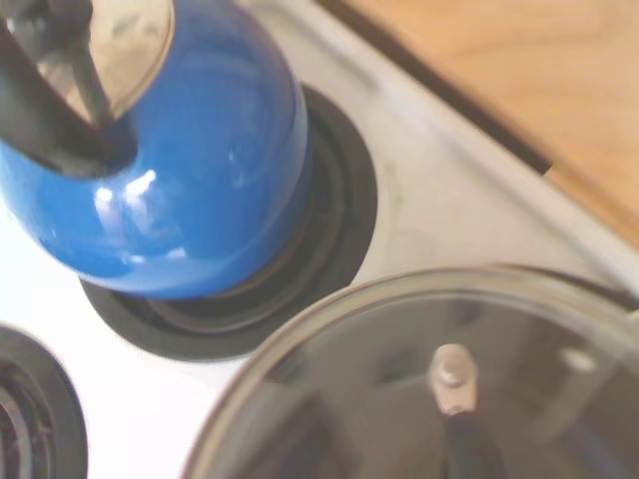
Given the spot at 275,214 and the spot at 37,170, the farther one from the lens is the spot at 275,214.
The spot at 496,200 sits 0.36 meters from the camera.
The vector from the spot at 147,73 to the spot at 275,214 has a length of 0.10 meters.
